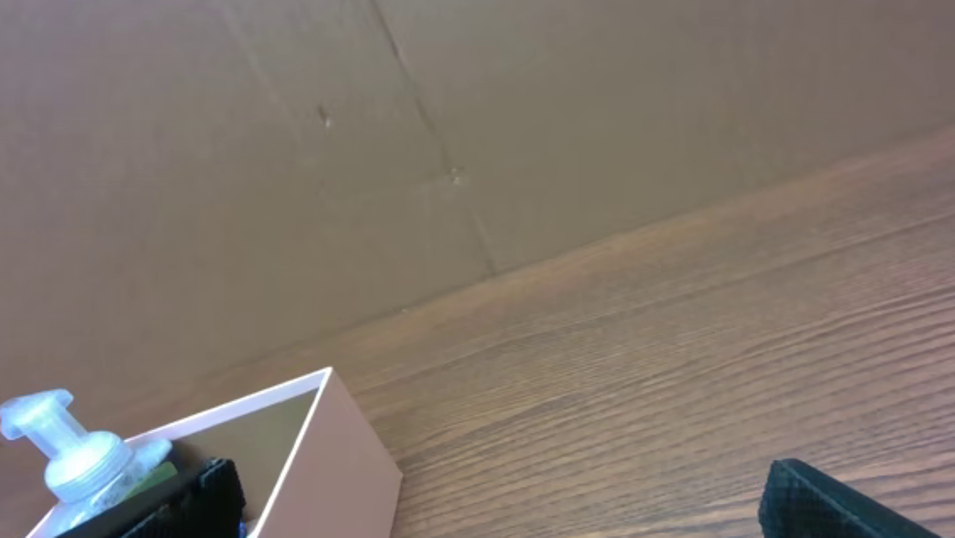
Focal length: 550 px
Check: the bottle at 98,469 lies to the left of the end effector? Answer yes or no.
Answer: yes
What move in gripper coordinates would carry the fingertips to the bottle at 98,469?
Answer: 0.240 m left, 0.163 m down and 0.180 m forward
